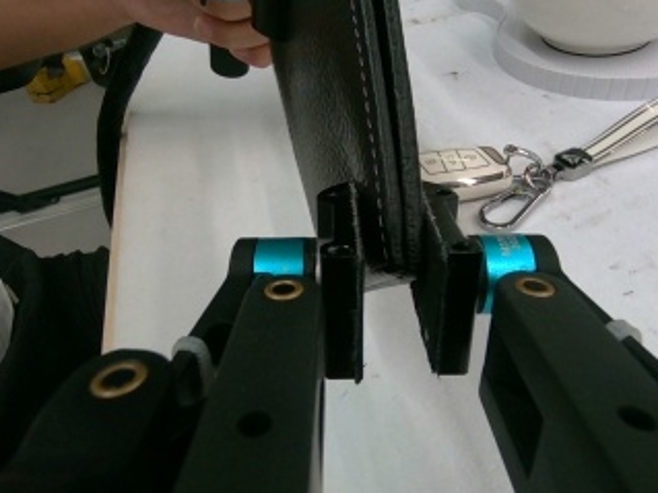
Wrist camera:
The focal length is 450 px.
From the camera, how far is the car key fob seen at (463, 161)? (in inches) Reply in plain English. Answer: The car key fob seen at (463, 161) appears at a camera distance of 9.5 in.
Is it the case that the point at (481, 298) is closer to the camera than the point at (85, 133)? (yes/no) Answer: Yes.
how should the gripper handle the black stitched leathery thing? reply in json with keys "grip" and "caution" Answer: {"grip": "hold it across its thickness with light, even pressure", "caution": "don't squeeze hard or drag it, as the surface could get marked"}
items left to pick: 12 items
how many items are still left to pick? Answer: there are 12 items left to pick.
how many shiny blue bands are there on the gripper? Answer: two
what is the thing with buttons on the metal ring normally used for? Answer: locking and unlocking a car
